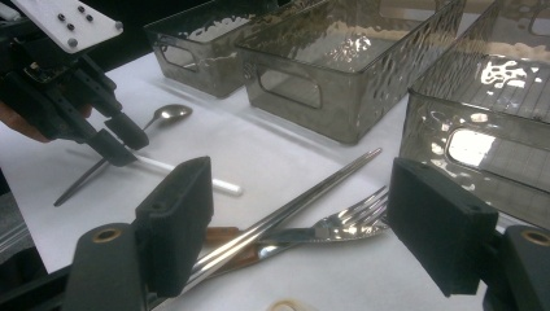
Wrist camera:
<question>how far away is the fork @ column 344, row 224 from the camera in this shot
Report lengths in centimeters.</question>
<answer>I'd estimate 21 cm.</answer>
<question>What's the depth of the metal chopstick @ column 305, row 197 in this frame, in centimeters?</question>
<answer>The camera is 23 cm from the metal chopstick @ column 305, row 197.</answer>
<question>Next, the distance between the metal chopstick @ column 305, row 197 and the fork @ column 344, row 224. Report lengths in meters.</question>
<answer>I get 0.04 m.</answer>
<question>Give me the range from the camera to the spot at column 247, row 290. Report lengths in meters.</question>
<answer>Somewhere near 0.18 m.</answer>
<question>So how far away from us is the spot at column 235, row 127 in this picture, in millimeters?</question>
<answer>Around 323 mm.</answer>
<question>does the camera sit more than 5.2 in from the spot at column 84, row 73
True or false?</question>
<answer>true</answer>
